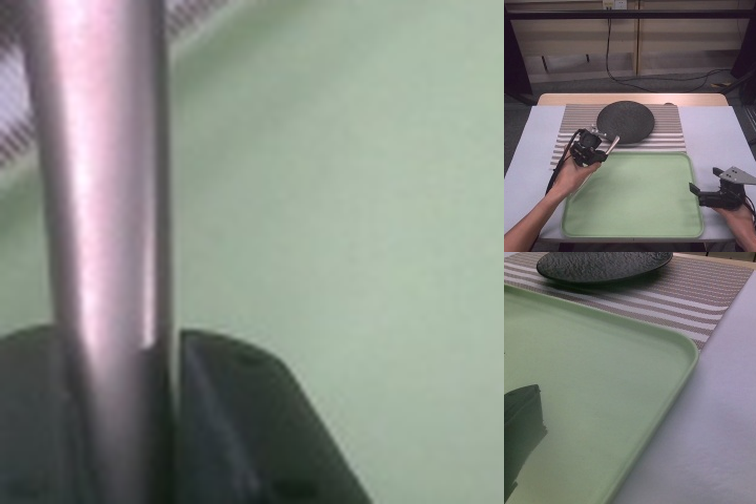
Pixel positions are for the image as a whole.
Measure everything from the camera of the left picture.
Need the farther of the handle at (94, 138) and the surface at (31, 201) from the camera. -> the surface at (31, 201)
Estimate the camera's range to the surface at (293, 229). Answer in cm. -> 18.1 cm
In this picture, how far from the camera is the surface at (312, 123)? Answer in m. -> 0.190 m
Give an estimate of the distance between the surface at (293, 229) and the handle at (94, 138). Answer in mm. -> 88 mm
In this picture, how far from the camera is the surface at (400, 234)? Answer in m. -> 0.185 m
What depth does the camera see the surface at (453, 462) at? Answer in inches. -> 6.8 in
